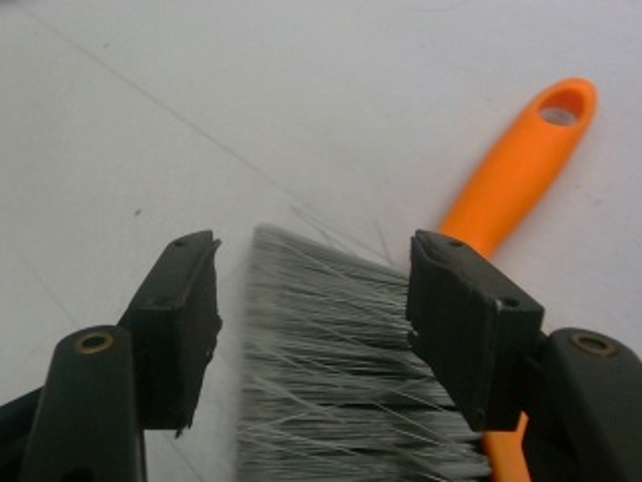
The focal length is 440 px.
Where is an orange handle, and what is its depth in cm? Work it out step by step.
Position in the image: (520, 165)
Edge pixels: (495, 143), (551, 182)
Apparent size = √((551 − 495)² + (182 − 143)²) = 68 px
Physical size ≈ 2.6 cm
Depth = focal length × physical size ÷ apparent size = 440 × 2.6 ÷ 68 = 16.8 cm
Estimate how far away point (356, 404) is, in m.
0.134
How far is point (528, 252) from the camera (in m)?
0.156
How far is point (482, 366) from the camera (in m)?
0.070
